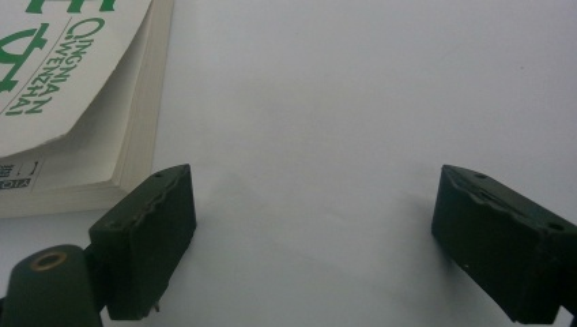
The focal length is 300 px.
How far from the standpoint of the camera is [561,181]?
111mm

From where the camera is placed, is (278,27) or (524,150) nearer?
(524,150)

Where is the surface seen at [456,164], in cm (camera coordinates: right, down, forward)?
(6.6, 0.0, 11.5)

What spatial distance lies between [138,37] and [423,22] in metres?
0.14

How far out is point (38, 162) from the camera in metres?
0.09

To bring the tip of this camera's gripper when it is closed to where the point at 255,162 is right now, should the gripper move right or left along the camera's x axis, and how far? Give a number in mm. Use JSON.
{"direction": "left", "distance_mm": 21}

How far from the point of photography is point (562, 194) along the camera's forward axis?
10.8 centimetres

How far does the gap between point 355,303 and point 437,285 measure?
0.03 meters

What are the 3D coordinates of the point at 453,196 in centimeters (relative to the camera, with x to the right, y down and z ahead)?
(4.6, 0.9, 8.0)

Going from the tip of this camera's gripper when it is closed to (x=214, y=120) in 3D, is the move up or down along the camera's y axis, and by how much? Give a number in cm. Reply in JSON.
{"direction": "up", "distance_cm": 2.7}

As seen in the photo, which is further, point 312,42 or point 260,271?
point 312,42

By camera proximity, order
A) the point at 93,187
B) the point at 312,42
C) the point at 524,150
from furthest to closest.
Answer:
the point at 312,42, the point at 524,150, the point at 93,187

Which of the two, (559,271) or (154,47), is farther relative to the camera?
(154,47)

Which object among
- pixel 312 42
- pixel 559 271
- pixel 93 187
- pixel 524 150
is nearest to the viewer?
pixel 559 271

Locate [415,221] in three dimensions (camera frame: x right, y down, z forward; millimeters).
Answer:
(45, 20, 104)

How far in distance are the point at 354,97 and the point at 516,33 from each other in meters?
0.10

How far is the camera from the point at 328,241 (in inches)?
3.95

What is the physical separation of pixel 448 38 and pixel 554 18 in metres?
0.06

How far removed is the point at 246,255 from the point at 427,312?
5.9cm

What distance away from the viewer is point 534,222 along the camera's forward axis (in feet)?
0.20

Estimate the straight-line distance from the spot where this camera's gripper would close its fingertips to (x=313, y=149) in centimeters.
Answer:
1.5

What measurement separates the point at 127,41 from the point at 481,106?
0.15 m

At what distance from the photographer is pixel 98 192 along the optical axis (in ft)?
0.30

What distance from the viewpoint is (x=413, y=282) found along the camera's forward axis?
0.308 ft

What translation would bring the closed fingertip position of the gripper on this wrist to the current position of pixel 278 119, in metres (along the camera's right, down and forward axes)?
(-0.013, -0.027, 0.013)

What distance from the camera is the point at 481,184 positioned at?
0.08m

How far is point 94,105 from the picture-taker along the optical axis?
98 mm
